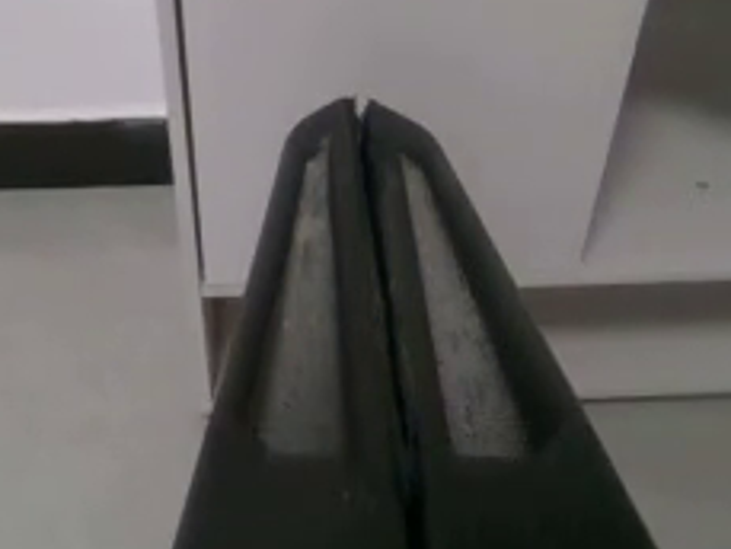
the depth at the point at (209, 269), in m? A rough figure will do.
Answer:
~0.52 meters.
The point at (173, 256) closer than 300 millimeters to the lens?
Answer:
Nope.
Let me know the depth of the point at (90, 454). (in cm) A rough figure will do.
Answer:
~60 centimeters.
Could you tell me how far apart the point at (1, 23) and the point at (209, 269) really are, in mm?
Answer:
~251 millimeters.
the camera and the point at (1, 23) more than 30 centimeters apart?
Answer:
Yep.
